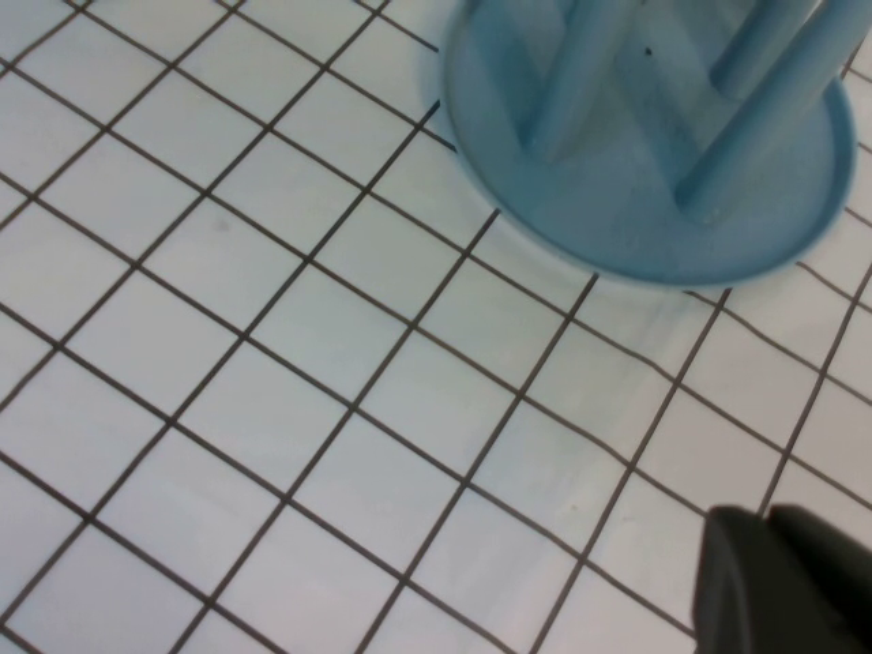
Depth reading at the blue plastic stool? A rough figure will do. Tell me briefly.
Approximately 37 centimeters.
